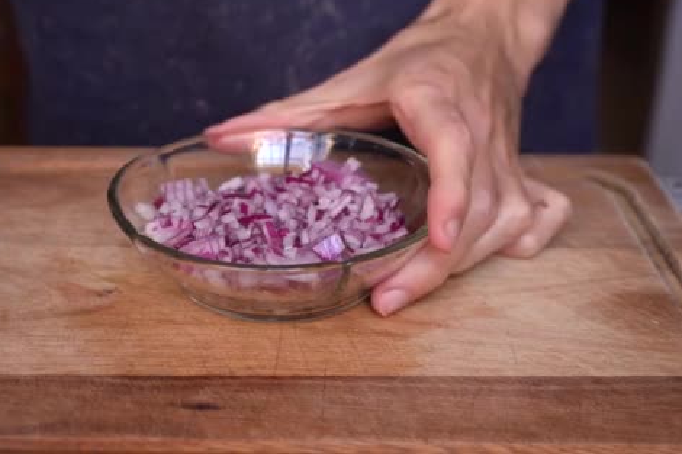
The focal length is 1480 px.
Camera distance of the glass bowl? Answer: 625 millimetres
Give me the longest visible dimension of the bowl rim. Answer: 137 millimetres
What is the longest dimension of the glass bowl? Answer: 139 millimetres
Depth reading at the bowl rim? Answer: 613 millimetres
